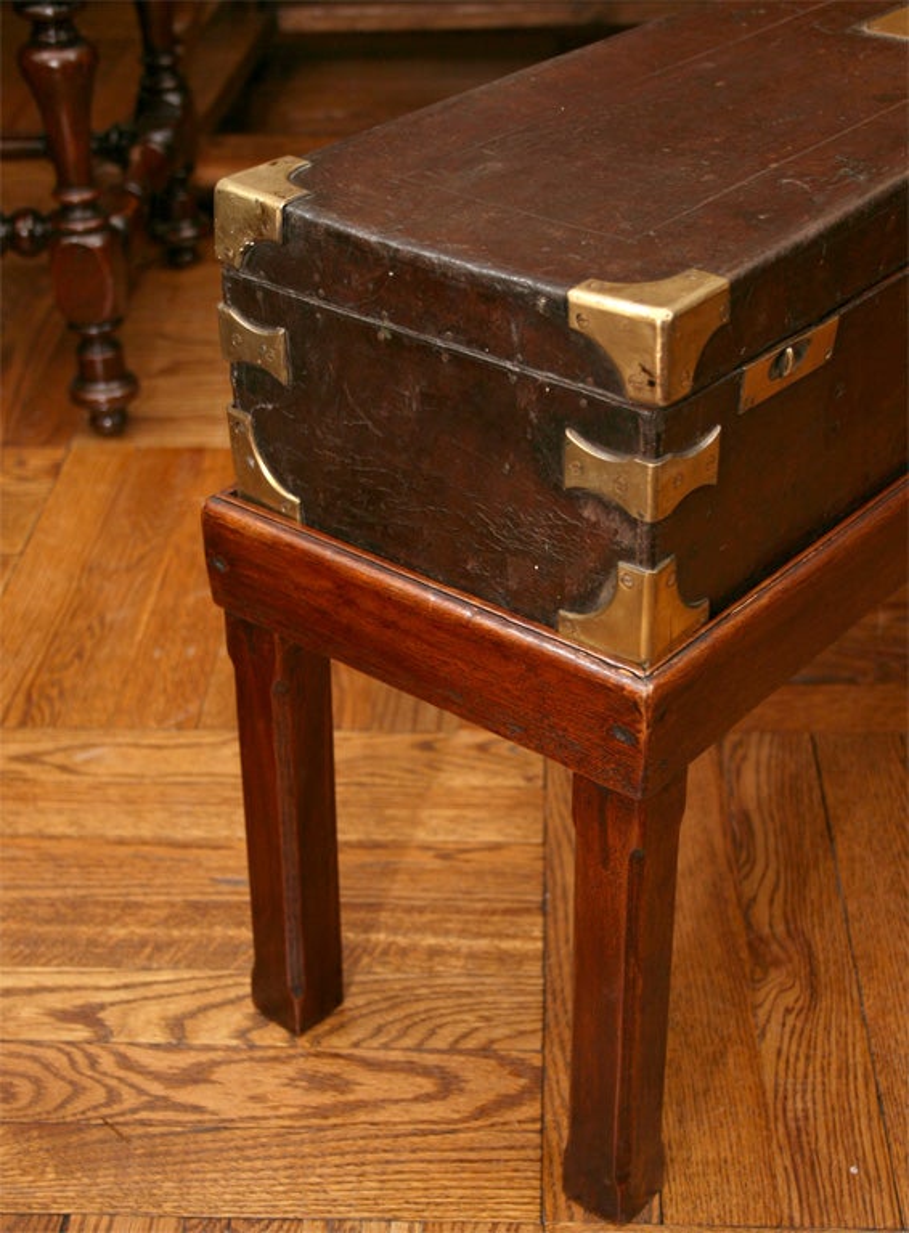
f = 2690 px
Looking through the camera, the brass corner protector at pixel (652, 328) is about 1.54 meters away.
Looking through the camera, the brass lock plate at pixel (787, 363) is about 1.65 meters away.
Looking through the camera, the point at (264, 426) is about 1.78 meters away.
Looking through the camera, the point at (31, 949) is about 2.16 meters away.
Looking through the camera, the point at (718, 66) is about 1.93 meters away.
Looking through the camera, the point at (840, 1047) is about 2.04 meters away.
